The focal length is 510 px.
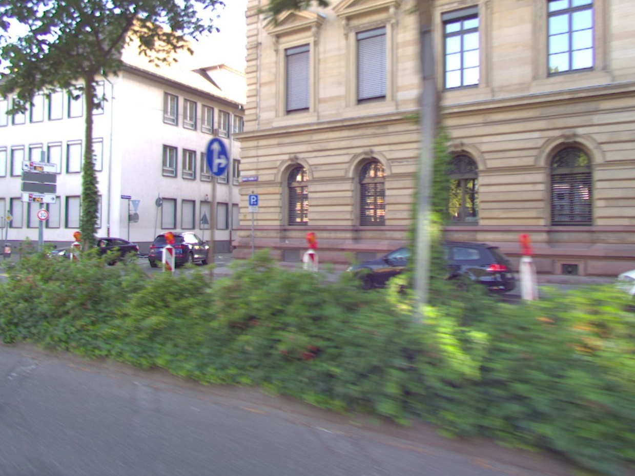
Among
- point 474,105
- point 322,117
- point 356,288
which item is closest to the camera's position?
point 356,288

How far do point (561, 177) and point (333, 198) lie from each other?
26.5ft

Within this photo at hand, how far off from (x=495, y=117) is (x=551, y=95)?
1786mm

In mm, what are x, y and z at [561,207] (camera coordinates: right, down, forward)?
(7646, -947, 15944)

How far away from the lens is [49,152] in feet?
110

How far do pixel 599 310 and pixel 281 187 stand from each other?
13.1 meters

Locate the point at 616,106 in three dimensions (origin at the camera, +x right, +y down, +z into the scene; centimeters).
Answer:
(870, -371, 1465)

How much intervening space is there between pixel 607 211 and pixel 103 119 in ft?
91.9

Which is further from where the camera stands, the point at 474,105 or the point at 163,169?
the point at 163,169

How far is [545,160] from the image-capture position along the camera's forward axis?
15.9 metres

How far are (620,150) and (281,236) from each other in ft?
41.0

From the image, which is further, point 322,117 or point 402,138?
point 322,117

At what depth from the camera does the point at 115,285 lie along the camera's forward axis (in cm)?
736

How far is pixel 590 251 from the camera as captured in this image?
14862mm

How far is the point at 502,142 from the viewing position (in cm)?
1643

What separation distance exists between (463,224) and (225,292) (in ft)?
27.9

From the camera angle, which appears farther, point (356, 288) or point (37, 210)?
point (37, 210)

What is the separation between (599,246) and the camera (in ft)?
48.8

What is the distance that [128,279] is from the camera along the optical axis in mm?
7171

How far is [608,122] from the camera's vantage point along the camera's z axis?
14750 mm

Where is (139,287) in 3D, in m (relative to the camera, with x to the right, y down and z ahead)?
(-2.65, 0.71, 7.68)

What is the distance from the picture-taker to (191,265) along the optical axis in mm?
6555

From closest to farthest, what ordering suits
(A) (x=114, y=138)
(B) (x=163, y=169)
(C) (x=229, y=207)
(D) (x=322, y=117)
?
(D) (x=322, y=117) < (A) (x=114, y=138) < (B) (x=163, y=169) < (C) (x=229, y=207)
